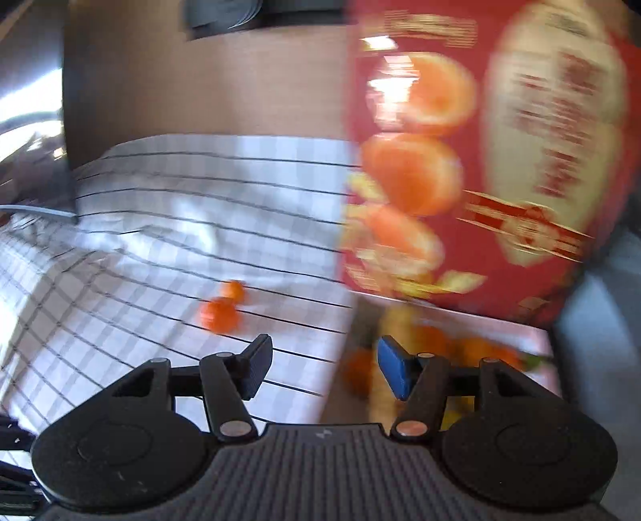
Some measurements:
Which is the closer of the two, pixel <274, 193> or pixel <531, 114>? That's pixel <531, 114>.
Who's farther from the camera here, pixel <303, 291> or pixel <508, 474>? Probably pixel <303, 291>.
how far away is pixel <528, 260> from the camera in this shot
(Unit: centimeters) It's 20.6 cm away.
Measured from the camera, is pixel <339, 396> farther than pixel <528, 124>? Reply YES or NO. YES.
